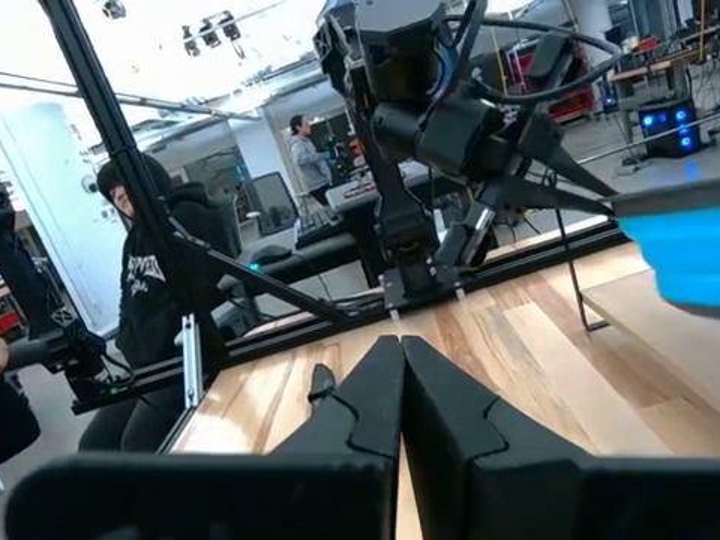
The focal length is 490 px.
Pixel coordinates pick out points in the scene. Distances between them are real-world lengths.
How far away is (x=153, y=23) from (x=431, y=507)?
17.367 ft

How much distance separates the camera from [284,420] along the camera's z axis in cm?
58.1

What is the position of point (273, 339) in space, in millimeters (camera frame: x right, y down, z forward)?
(-146, 118, 829)

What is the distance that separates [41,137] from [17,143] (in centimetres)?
19.0

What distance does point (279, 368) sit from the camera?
2.452 ft

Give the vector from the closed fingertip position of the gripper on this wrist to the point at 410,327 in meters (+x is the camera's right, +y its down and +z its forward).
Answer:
(0.064, 0.066, 0.612)

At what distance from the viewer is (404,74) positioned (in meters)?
0.363

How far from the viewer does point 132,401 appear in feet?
3.134

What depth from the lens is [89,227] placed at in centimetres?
429.8

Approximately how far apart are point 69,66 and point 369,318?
0.582 meters

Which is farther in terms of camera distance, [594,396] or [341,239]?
[341,239]

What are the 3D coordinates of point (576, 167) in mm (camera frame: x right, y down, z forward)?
(152, -72, 346)

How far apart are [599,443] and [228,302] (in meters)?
0.652

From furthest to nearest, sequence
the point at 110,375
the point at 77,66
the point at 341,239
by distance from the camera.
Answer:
the point at 341,239
the point at 110,375
the point at 77,66

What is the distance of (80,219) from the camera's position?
4253 millimetres

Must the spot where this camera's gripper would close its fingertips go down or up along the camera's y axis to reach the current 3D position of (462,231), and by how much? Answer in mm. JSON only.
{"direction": "up", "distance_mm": 49}

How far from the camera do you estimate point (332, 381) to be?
627 mm

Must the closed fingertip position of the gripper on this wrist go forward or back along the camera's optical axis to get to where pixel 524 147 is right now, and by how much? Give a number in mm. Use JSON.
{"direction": "forward", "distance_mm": 241}

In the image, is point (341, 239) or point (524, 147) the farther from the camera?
point (341, 239)

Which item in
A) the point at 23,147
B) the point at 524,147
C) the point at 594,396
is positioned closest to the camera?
the point at 524,147

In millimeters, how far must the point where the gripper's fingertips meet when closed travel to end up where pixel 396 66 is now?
301

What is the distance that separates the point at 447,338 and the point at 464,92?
36.7 cm

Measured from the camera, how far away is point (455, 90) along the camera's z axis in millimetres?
357

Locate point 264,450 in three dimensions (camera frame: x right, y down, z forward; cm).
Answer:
(-10.4, 19.8, 53.4)

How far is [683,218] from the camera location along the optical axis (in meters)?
0.277

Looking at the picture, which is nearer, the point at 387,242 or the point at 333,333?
the point at 387,242

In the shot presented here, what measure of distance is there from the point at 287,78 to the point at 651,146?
11.279 feet
